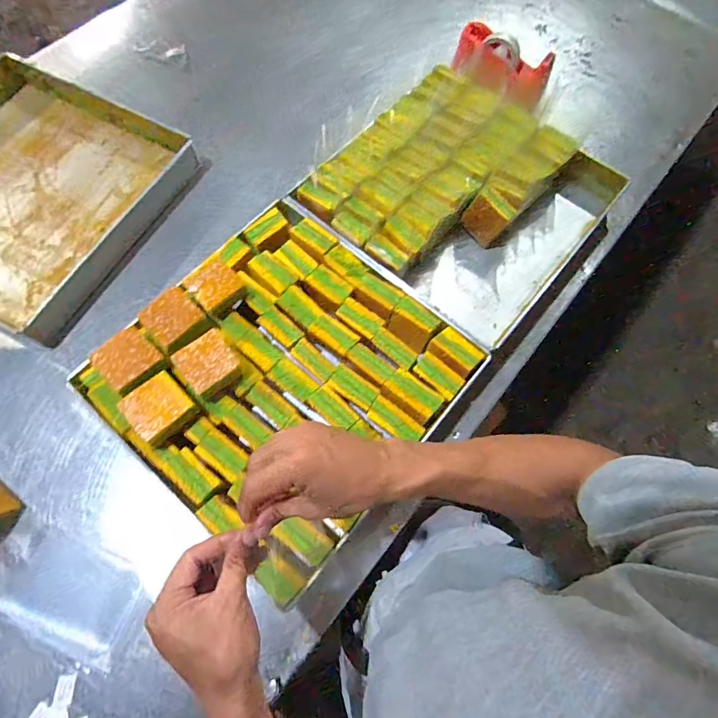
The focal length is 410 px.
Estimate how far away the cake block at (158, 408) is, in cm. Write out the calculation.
Edges: (132, 429), (183, 389)
Physical size: about 8.8 cm
Size in the image = sqrt((183 - 132)^2 + (429 - 389)^2) = 65 px
Depth = focal length * physical size / size in the image = 410 * 8.8 / 65 = 55.5 cm
